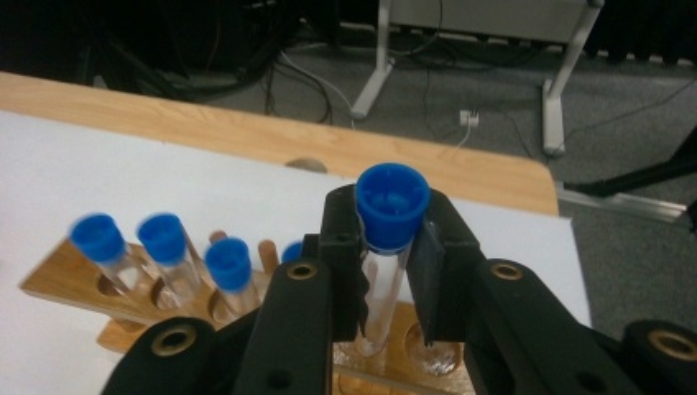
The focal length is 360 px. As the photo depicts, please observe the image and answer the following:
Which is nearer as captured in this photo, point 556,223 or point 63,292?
point 63,292

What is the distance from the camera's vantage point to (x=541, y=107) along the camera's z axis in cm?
149.2

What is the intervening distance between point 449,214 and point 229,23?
158.0cm

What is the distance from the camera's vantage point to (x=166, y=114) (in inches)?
17.78

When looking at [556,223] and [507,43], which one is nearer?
[556,223]

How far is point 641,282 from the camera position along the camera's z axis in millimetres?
990

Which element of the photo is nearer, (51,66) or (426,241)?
(426,241)

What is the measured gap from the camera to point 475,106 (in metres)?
1.505

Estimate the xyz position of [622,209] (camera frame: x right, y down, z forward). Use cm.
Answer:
(89.3, 4.2, 115.4)

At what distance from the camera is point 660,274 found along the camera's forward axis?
3.291 ft

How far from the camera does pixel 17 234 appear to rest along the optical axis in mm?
299

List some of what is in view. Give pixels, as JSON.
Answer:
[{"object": "tube", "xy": [383, 247]}]

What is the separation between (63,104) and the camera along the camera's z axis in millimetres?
471

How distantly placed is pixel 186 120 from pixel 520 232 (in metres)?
0.391

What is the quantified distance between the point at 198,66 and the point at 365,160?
1.387 m

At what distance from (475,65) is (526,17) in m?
0.389

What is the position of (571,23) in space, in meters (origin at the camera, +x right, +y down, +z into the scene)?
(0.832, -0.644, 1.320)

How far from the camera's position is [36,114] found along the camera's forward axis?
0.456 metres
